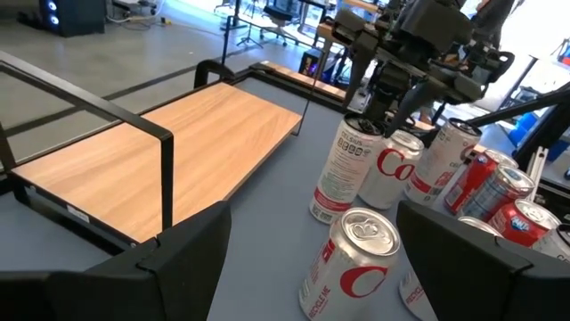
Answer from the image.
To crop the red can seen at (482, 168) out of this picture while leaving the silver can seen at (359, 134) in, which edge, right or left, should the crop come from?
Right
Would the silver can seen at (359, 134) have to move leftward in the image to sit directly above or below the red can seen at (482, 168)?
No
